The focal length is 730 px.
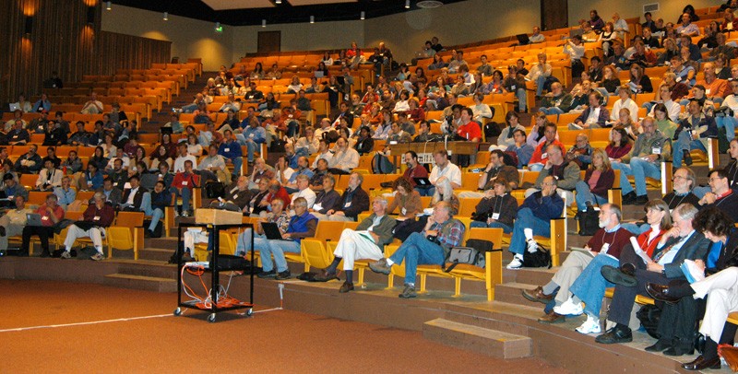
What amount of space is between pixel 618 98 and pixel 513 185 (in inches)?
134

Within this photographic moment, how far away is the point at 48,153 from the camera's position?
498 inches

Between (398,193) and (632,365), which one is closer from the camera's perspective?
(632,365)

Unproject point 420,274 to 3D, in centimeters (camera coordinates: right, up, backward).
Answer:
(48, -81, -676)

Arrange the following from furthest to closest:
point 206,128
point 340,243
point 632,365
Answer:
point 206,128, point 340,243, point 632,365

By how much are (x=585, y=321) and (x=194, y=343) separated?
2924mm

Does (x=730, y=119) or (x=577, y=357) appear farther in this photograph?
(x=730, y=119)

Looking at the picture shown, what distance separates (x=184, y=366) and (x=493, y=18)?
53.3ft

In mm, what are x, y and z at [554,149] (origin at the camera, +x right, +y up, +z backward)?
(1919, 386, -7512)

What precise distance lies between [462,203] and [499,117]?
3921 millimetres

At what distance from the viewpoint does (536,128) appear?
9.03 m

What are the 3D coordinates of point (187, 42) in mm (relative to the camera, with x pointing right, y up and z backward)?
(-5513, 4391, -22125)

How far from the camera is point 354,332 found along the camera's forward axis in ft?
20.2

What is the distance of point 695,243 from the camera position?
14.6ft

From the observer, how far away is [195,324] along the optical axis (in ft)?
21.1

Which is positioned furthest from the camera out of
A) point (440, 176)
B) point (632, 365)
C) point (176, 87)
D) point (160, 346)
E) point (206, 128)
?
point (176, 87)

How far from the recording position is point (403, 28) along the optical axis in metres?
21.1

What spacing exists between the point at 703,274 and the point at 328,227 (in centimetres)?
424

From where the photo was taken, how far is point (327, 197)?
8562mm

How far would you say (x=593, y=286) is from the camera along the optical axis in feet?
15.9

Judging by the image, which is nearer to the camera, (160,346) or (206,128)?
(160,346)

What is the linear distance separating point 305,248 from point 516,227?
2.29 m

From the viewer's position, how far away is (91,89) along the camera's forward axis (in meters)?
17.3
